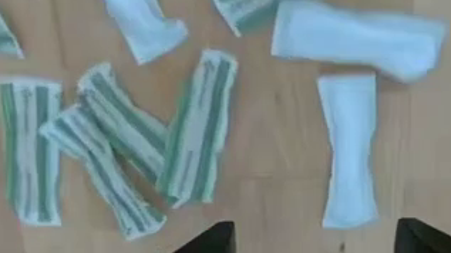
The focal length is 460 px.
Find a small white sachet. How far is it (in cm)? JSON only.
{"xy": [391, 41], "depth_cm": 23.7}
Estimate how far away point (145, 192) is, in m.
0.27
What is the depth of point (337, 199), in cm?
26.6
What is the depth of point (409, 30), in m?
0.24
